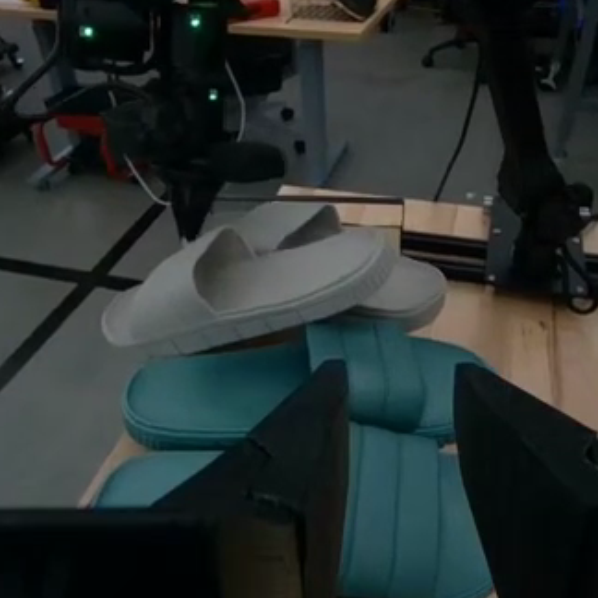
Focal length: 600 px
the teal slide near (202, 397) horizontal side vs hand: left
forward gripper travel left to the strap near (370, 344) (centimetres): 28.8
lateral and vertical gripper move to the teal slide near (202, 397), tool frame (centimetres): 11.2 to the left; 15.7 down
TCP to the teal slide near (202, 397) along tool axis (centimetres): 27.0
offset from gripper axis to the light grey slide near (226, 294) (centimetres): 10.7 to the left; 10.8 down
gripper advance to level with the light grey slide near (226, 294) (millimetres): 346
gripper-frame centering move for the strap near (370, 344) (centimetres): 0.5 to the right; 12.4 down
